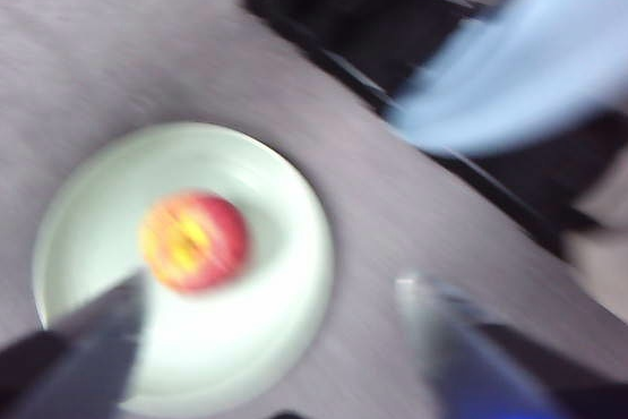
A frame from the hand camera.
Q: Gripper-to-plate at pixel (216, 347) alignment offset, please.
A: Left by 1.7 in, then down by 6.3 in.
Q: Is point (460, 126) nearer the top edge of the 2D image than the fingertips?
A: Yes.
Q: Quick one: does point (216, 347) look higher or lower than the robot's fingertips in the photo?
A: Lower.
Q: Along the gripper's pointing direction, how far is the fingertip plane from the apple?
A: 7.1 in.
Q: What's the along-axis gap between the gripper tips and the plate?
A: 6.8 in.
